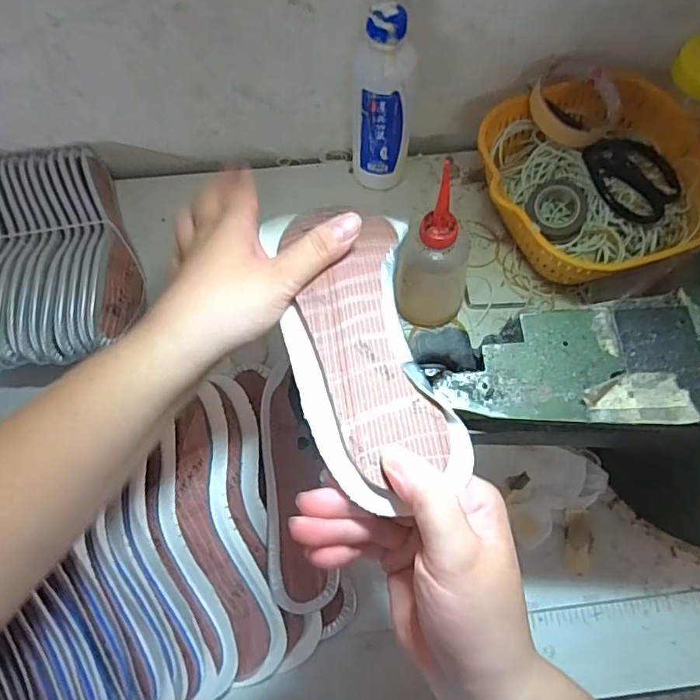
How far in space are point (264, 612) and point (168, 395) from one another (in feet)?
0.718

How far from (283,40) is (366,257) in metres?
0.255

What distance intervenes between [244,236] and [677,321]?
250 mm

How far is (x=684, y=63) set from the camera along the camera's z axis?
0.469 meters

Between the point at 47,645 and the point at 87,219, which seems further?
the point at 87,219

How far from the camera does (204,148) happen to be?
539 mm

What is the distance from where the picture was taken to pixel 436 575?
0.224 meters

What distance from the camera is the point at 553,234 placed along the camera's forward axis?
48.1 centimetres

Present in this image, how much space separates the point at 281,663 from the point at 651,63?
0.629 meters

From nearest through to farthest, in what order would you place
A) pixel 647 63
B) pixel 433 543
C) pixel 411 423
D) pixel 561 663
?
pixel 433 543, pixel 411 423, pixel 561 663, pixel 647 63

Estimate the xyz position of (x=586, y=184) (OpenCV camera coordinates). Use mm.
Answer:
(221, -154, 481)

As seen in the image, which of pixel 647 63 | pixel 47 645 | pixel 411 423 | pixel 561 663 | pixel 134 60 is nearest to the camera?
pixel 411 423

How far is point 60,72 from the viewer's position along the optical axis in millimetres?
445

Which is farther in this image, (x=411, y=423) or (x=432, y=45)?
(x=432, y=45)

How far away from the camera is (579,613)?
402mm

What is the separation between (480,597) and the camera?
22.1cm

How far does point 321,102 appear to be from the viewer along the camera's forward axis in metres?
0.506

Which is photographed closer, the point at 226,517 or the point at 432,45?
the point at 226,517

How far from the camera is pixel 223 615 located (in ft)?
1.255

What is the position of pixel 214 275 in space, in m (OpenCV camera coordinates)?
(-0.070, -0.039, 0.271)

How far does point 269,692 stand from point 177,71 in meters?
0.510

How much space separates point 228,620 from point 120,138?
450mm

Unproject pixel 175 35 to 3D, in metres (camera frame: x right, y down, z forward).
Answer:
(-0.142, -0.256, 0.429)
